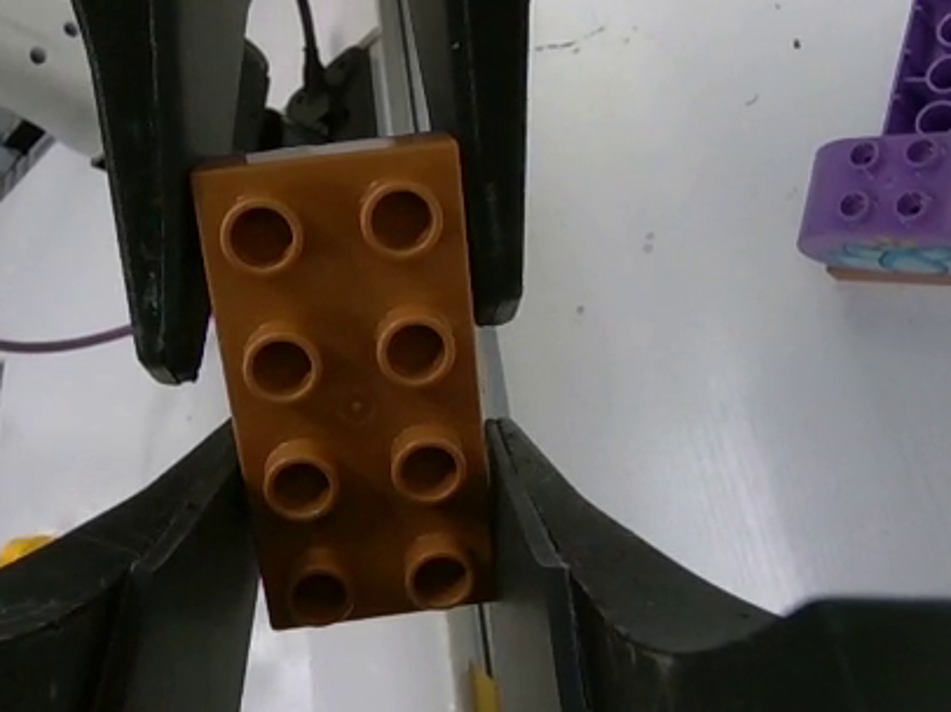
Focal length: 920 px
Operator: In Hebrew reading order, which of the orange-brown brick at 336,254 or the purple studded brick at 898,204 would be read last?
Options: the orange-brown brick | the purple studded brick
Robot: the orange-brown brick
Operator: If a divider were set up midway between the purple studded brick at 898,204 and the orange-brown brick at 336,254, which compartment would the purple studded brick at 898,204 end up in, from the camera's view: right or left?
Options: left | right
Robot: right
